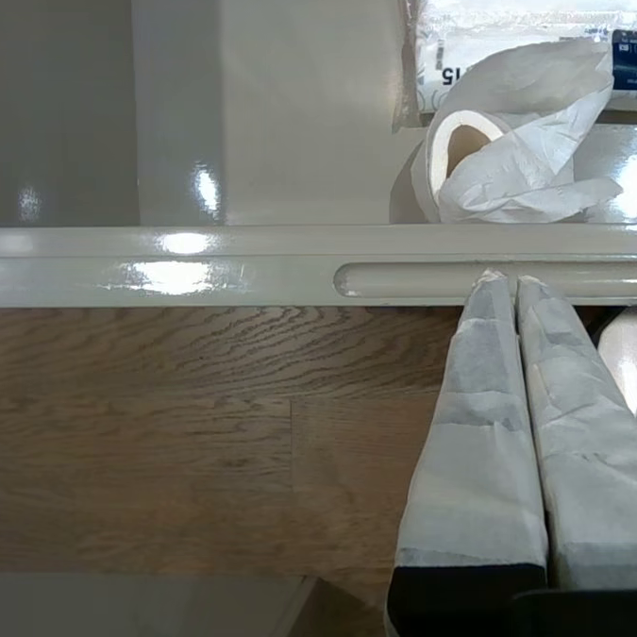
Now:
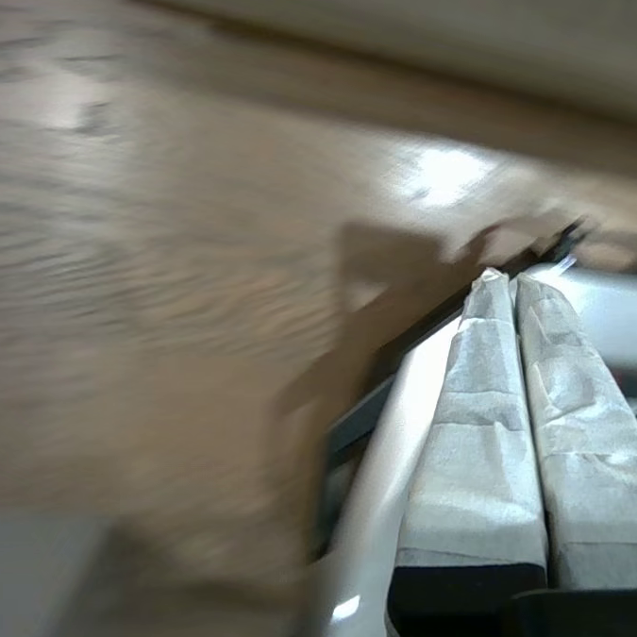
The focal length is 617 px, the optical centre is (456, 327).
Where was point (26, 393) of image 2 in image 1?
[237, 449]
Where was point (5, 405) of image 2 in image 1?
[220, 463]
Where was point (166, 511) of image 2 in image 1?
[371, 566]
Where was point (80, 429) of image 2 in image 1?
[285, 483]
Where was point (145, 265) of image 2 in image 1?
[329, 313]
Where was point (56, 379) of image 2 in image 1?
[261, 434]
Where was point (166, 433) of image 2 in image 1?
[363, 481]
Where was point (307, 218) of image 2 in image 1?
hidden
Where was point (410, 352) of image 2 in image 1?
[602, 337]
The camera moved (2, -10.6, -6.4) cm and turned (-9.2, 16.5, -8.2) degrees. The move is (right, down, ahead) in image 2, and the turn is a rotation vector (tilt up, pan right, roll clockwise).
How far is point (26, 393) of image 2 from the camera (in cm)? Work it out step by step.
Same point in image 1: (237, 449)
Lens distortion: small
Without the rotation = (237, 449) rotated by (9.2, -16.5, 8.2) degrees = (2, 309)
Disparity in y = 309 − 393 = -84 px
Pixels from centre = 309 − 327 = -18 px
Depth = (focal length × move down − pixels from centre × move ahead) / disparity = (617 × (-10.6) − (-18) × (-6.4)) / (-84) = (-6540.2 − 115.2) / (-84) = -6655.4 / (-84) = 79.2 cm
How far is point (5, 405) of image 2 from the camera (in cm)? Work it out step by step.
Same point in image 1: (220, 463)
Lens distortion: small
Without the rotation = (220, 463) rotated by (9.2, -16.5, 8.2) degrees = (-22, 322)
Disparity in y = 322 − 405 = -83 px
Pixels from centre = 322 − 327 = -5 px
Depth = (focal length × move down − pixels from centre × move ahead) / disparity = (617 × (-10.6) − (-5) × (-6.4)) / (-83) = (-6540.2 − 32) / (-83) = -6572.2 / (-83) = 79.2 cm
